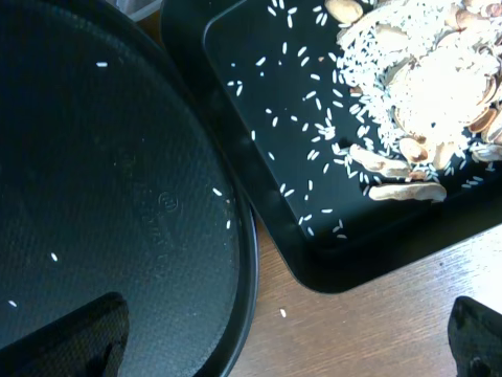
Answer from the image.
**Question:** How far is the black rectangular tray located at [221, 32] from the tool's pointing line, up or down, in the wrist camera image?
**Answer:** The up/down move of the end effector in its own frame that lines it up with the black rectangular tray is 2.8 inches up.

**Question:** How far is the black rectangular tray in front of your fingers, counting only the gripper's forward direction?
**Answer:** Projected onto the approach axis, the distance from the fingertips to the black rectangular tray comes to 6.1 inches.

**Question:** Where is the black rectangular tray left-right relative to the gripper fingers, and how far?
**Answer:** In the left-right direction, the black rectangular tray is displaced from the claw by 1.6 inches to the left.

